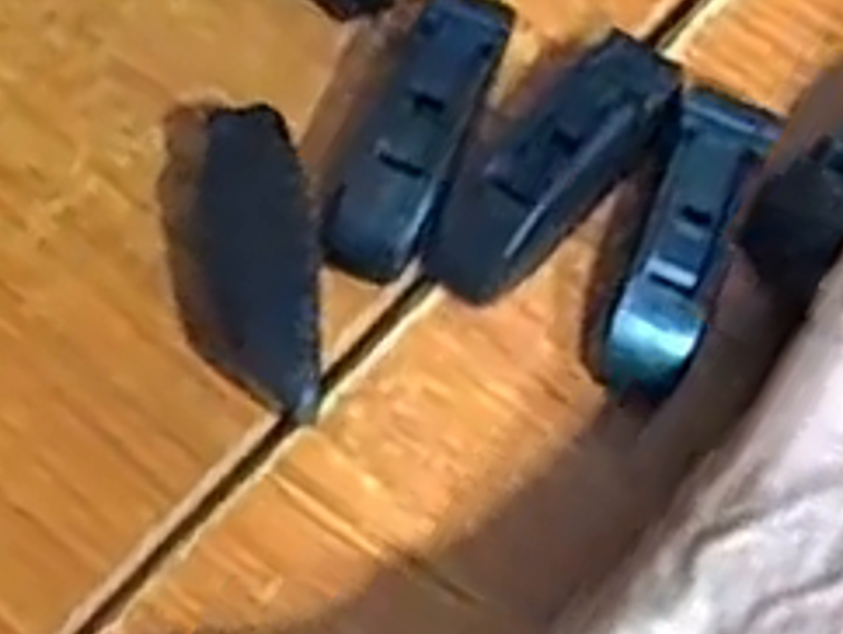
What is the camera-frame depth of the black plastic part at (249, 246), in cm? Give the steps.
Opposite edges: (263, 105), (271, 410)
Physical size across the line of sight ≈ 5.3 cm
Apparent size = √((271 - 263)² + (410 - 105)²) = 305 px
Focal length ≈ 1990 px
Distance = focal length · physical size / apparent size = 1990 · 5.3 / 305 = 34.6 cm
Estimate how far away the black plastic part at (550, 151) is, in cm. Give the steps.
Opposite edges: (654, 50), (434, 281)
Physical size across the line of sight ≈ 5.6 cm
Apparent size = √((654 - 434)² + (281 - 50)²) = 319 px
Distance = focal length · physical size / apparent size = 1990 · 5.6 / 319 = 34.9 cm
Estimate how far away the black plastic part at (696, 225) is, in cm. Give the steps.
Opposite edges: (735, 96), (620, 399)
Physical size across the line of sight ≈ 5.6 cm
Apparent size = √((735 - 620)² + (399 - 96)²) = 324 px
Distance = focal length · physical size / apparent size = 1990 · 5.6 / 324 = 34.4 cm
